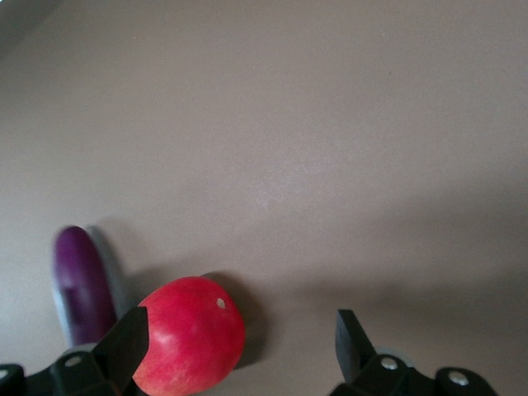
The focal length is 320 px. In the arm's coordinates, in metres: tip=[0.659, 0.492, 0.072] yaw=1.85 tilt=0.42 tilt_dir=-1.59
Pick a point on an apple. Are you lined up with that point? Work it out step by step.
Apple: pixel (196, 333)
Going straight down, the gripper lands at: (289, 281)
Error right in the image ~ -0.038 m
Error up in the image ~ -0.019 m
Image right, in the arm's axes = (cos(yaw), sin(yaw)) = (cos(1.85), sin(1.85)) = (-0.276, 0.961)
Image up, in the arm's axes = (-sin(yaw), cos(yaw)) = (-0.961, -0.276)
Move = error right * image right + error up * image up = -0.038 * (-0.276, 0.961) + (-0.019) * (-0.961, -0.276) = (0.029, -0.031) m
New position = tip + move = (0.659, 0.492) + (0.029, -0.031) = (0.688, 0.461) m
Length of the move = sqrt(0.029**2 + (-0.031)**2) = 0.042 m
Lined up (within 0.02 m)? 0.042 >= 0.02, so no
